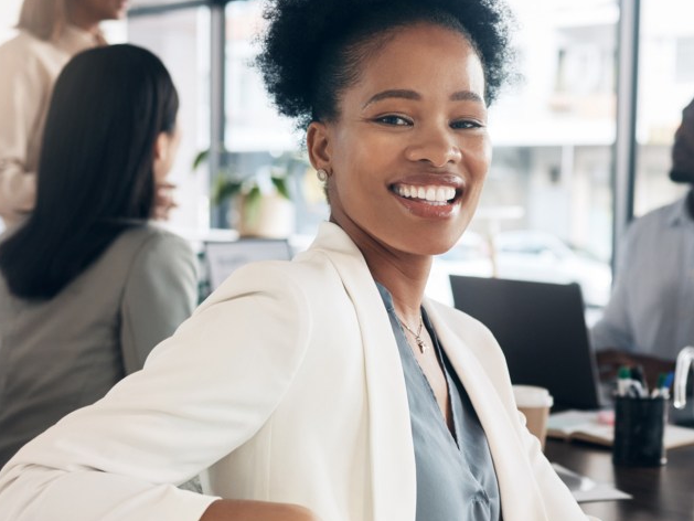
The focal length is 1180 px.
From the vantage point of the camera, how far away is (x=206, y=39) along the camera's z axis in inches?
275

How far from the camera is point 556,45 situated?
5.23m

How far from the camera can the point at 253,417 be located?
0.98 meters

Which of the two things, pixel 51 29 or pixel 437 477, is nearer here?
pixel 437 477

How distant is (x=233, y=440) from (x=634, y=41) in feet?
13.9

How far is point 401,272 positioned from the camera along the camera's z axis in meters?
1.27

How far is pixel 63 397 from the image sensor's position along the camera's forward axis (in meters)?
1.92

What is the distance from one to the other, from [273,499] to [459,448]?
27cm

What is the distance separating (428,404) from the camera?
1.18 m

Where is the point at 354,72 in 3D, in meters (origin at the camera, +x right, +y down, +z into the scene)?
(0.01, -0.19, 1.22)

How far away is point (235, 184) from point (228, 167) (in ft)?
3.89

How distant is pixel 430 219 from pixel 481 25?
0.83 feet

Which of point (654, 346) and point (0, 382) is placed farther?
point (654, 346)

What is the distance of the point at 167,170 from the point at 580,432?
2.88 feet

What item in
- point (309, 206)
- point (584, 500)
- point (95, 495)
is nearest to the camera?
point (95, 495)

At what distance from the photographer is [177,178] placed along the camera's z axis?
7215 millimetres

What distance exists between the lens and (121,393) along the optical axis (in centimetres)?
95

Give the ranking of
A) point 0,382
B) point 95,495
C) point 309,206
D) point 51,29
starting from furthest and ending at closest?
point 309,206
point 51,29
point 0,382
point 95,495

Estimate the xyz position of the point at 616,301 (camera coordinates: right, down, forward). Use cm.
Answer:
(77, 12, 334)

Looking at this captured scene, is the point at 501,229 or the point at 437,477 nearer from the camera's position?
the point at 437,477

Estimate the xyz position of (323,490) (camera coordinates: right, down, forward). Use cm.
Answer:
(-2, 20, 102)

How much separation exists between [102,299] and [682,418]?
3.73 ft

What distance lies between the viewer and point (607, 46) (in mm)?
4997
